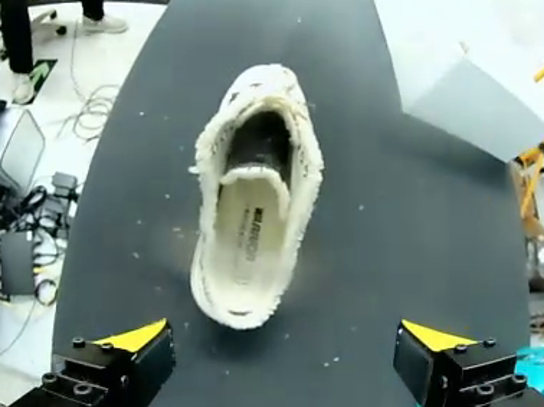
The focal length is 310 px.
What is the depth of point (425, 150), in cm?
41.3
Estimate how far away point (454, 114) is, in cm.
40.5
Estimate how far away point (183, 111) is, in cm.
30.4
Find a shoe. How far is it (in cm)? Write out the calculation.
Pixel: (259, 164)
Opposite edges: (202, 197), (315, 197)
Apparent size = 315 − 202 = 113 px
Actual size ≈ 8.0 cm
Distance = focal length × actual size / apparent size = 310 × 8.0 / 113 = 21.9 cm
